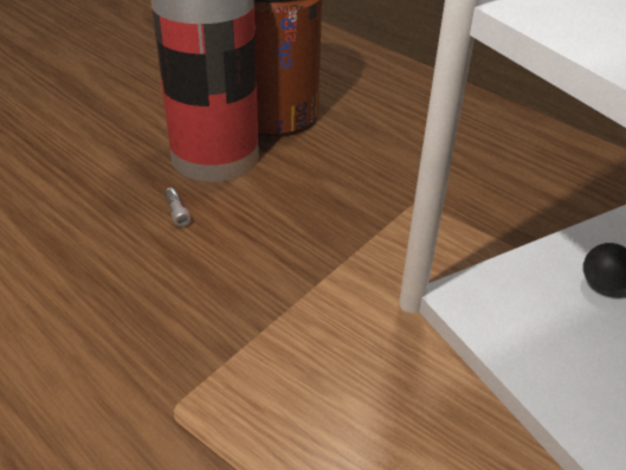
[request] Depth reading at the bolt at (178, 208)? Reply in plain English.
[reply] About 47.4 cm.
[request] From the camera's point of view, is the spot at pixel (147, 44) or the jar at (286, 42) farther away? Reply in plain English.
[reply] My answer is the spot at pixel (147, 44).
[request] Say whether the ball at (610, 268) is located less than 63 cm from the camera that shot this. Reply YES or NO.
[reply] YES
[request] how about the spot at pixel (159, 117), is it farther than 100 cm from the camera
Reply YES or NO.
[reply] NO
